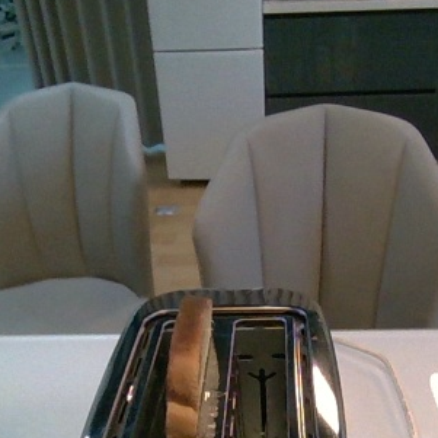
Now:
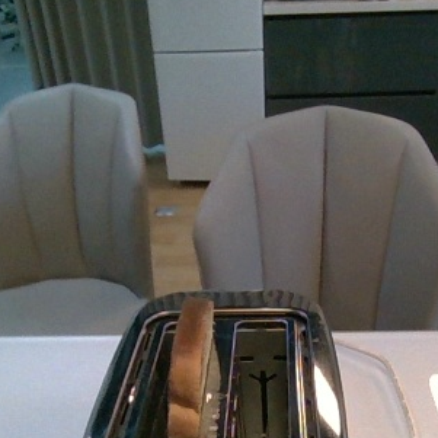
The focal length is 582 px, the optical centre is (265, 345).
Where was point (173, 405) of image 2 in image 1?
[172, 403]
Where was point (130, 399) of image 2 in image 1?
[128, 397]
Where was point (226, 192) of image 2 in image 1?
[225, 191]
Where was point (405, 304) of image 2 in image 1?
[405, 303]
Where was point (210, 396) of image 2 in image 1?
[208, 394]
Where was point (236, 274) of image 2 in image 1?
[236, 272]
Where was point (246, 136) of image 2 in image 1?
[246, 134]
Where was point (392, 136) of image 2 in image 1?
[391, 134]
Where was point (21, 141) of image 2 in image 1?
[20, 141]
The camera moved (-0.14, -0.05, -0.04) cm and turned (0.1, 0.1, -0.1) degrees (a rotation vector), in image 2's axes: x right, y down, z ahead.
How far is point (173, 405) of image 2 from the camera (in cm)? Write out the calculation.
Match in image 1: (172, 403)
Lens distortion: small
Without the rotation = (172, 403) rotated by (-0.1, -0.1, 0.1) degrees = (171, 404)
Shift in x = 171 − 173 = -2 px, too small to triangulate
Depth by eye ≈ 33.2 cm
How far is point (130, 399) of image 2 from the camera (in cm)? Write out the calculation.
Match in image 1: (128, 397)
Lens distortion: small
Without the rotation = (128, 397) rotated by (-0.1, -0.1, 0.1) degrees = (127, 398)
Shift in x = 127 − 130 = -3 px, too small to triangulate
Depth by eye ≈ 36.4 cm
